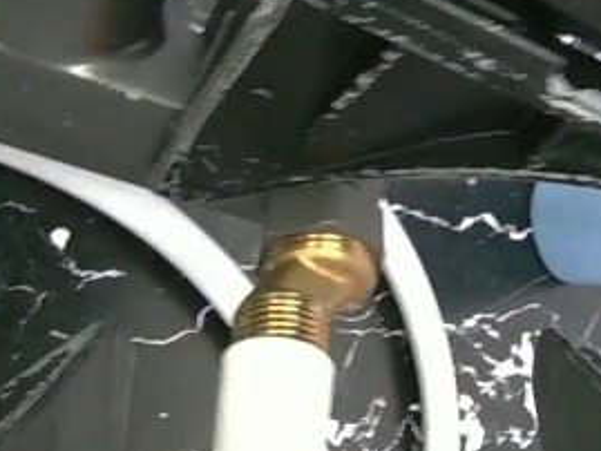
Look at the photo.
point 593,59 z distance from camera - 15.7 cm
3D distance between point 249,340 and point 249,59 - 5.4 cm
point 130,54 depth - 18.7 cm
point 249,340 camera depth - 17.0 cm
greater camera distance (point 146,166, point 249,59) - point 146,166
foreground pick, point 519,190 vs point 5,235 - point 5,235
